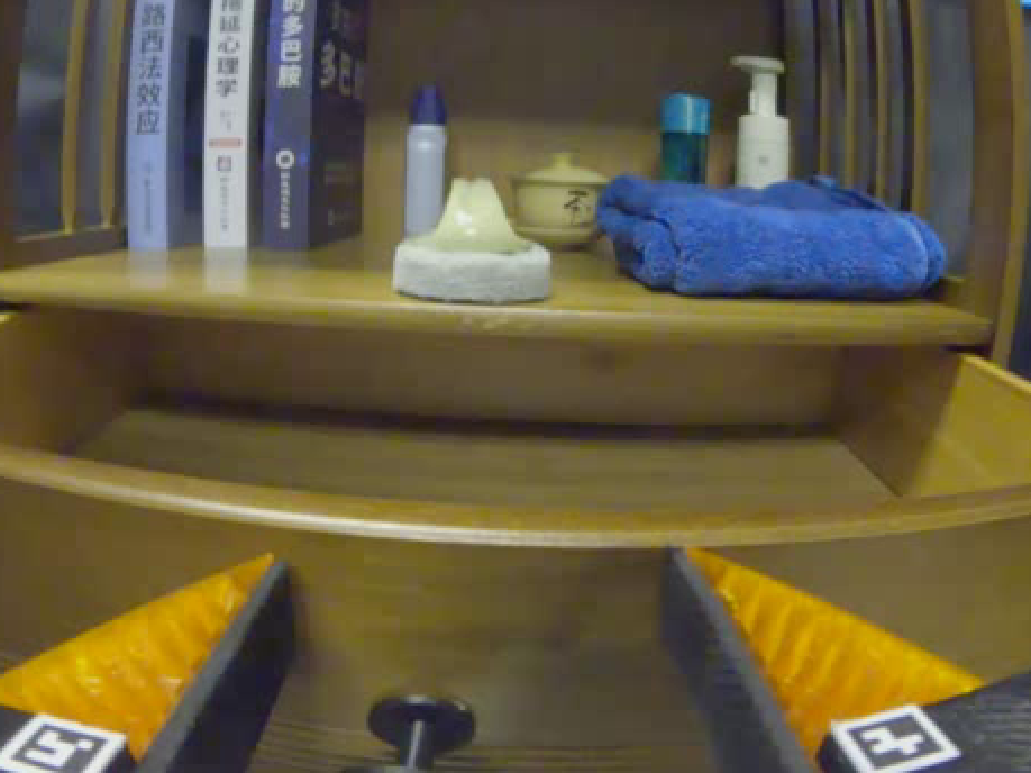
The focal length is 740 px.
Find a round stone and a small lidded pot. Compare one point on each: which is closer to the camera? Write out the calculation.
Round stone: pixel (472, 266), depth ≈ 33.1 cm
Small lidded pot: pixel (560, 201), depth ≈ 55.4 cm
Compare the depths: 33.1 < 55.4
Closer to the camera: round stone
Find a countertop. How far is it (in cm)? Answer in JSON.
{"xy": [203, 288], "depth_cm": 34.1}
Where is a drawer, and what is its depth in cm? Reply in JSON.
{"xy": [472, 565], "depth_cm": 14.7}
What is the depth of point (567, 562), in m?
0.146
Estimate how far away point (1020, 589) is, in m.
0.149
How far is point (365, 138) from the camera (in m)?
0.663
